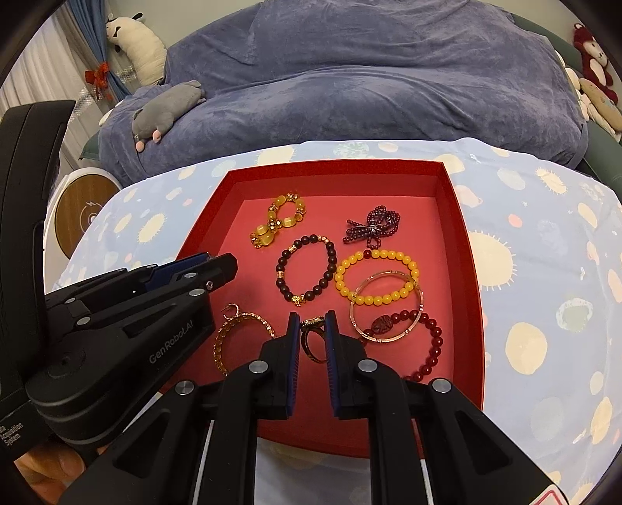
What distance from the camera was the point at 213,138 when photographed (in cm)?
75.3

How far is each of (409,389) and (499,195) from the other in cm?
27.6

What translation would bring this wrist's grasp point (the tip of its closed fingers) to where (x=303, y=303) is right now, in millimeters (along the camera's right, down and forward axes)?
(-9, -1, 72)

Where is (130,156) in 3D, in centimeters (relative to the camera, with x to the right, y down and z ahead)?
(-87.5, -50.5, 82.5)

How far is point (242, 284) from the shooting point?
0.741 feet

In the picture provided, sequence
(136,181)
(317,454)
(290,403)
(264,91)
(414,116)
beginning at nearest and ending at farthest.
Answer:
(290,403)
(317,454)
(414,116)
(264,91)
(136,181)

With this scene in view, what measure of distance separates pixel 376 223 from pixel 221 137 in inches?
30.66

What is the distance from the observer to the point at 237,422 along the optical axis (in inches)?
1.99

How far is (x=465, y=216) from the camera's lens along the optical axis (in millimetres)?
215

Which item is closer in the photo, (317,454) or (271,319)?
(317,454)

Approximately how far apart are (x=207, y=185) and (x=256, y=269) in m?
0.21

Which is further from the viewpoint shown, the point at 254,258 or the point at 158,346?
the point at 254,258

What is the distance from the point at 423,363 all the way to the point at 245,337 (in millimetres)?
145

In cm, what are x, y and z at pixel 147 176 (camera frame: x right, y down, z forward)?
(-76.2, -39.0, 86.9)

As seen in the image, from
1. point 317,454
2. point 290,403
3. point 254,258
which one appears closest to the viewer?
point 290,403

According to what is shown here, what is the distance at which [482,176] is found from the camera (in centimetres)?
24.1

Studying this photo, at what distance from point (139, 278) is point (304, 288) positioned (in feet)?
0.44

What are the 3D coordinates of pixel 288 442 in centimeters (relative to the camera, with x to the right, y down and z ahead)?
(-1.3, 9.5, 10.0)

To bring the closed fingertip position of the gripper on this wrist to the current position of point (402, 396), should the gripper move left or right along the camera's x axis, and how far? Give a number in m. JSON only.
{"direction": "right", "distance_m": 0.026}

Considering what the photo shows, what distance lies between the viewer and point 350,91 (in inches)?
24.29

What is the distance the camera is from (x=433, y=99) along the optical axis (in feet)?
1.81

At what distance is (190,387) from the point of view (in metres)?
0.06

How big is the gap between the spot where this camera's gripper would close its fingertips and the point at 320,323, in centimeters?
0.4

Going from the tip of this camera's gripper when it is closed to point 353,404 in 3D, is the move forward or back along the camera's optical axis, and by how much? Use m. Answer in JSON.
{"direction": "back", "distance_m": 0.066}

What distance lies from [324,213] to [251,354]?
159 mm

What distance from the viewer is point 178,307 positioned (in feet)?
0.28
